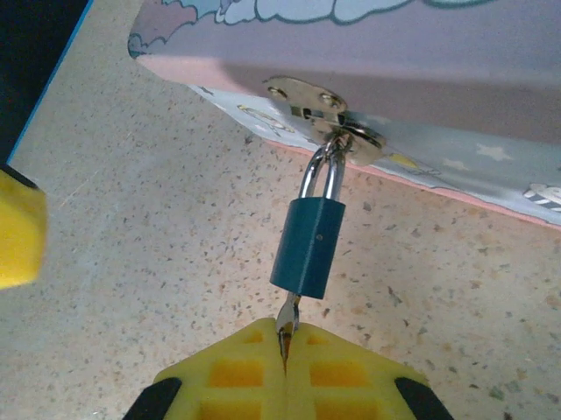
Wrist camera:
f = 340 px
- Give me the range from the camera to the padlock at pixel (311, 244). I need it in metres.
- It's about 0.082 metres away.
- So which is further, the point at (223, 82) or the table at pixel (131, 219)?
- The table at pixel (131, 219) is the farther one.
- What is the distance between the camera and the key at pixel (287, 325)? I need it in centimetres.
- Somewhere near 8.6 centimetres.
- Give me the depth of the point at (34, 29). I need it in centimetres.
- Its depth is about 51.1 centimetres.
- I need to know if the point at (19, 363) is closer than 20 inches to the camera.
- yep
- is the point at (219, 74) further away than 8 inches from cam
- nope
